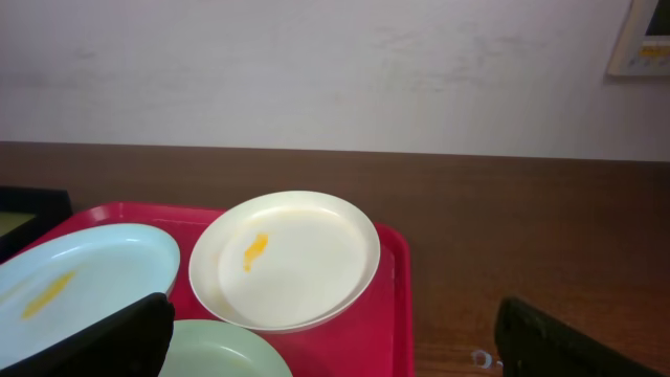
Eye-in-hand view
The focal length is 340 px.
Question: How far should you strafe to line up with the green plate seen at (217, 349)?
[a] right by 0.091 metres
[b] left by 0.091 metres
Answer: b

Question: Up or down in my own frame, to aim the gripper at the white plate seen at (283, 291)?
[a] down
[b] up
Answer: a

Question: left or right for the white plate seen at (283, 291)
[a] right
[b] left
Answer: b

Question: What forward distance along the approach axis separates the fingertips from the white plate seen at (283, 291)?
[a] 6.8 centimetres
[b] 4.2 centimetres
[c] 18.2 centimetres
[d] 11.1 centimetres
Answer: c

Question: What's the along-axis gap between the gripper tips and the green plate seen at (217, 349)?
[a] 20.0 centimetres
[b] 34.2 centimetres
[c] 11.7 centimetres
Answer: c

